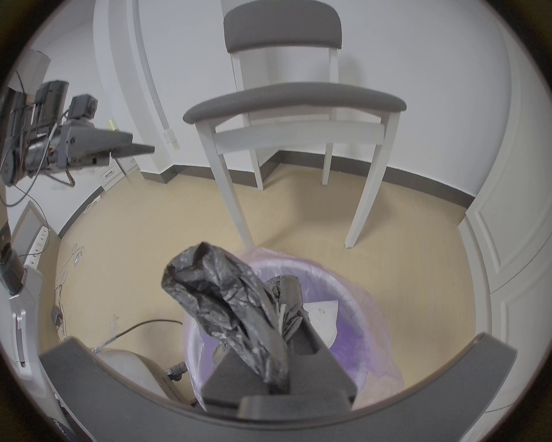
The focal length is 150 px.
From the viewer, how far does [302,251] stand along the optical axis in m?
0.491

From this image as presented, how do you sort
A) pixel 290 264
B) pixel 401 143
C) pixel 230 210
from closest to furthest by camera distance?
pixel 290 264
pixel 230 210
pixel 401 143

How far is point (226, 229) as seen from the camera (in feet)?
1.967

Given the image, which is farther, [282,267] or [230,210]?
[230,210]

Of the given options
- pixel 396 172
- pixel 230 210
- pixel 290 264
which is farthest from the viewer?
pixel 396 172

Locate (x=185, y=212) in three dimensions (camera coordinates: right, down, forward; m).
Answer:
(-0.477, -0.048, 0.710)

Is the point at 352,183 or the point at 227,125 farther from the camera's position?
the point at 352,183

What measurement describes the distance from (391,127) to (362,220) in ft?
0.819

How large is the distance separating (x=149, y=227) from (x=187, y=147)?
1.747ft

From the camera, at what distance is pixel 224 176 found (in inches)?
11.29

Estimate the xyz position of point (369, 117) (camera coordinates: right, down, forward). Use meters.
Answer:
(0.430, -0.479, 0.531)

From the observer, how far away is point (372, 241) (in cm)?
47.7

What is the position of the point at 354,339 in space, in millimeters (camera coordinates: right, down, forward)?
(97, 145, 139)

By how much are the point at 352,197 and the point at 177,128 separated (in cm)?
106.2

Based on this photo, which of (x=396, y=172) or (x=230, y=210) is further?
(x=396, y=172)

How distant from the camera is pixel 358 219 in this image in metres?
0.380

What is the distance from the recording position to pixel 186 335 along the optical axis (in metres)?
0.145

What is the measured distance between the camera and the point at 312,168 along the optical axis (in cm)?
84.5

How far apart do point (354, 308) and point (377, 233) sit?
1.473ft

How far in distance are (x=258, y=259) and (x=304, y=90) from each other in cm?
25.2

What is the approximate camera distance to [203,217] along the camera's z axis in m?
0.668

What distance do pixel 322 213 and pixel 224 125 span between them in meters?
0.586

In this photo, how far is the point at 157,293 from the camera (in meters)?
0.427
